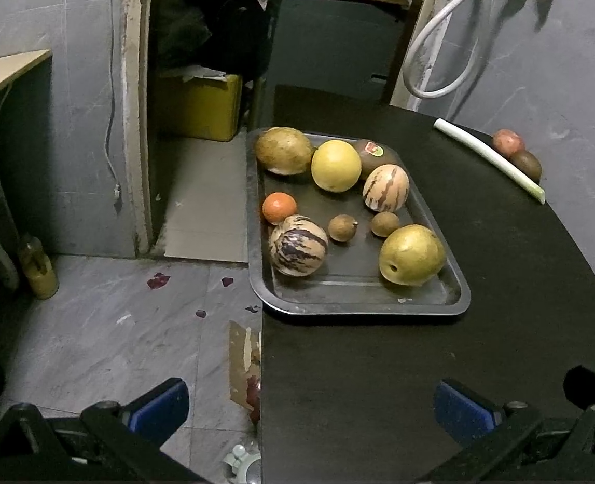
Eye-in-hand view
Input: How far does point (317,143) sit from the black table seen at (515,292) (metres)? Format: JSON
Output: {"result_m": 0.314}
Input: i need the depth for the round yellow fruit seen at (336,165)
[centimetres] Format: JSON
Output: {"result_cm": 41.3}
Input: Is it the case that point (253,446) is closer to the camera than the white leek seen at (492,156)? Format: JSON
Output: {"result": false}
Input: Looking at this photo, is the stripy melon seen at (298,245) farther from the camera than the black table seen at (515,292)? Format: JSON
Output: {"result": false}
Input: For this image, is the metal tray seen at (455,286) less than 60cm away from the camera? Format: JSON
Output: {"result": true}
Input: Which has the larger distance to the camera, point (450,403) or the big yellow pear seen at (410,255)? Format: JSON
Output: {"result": "big yellow pear seen at (410,255)"}
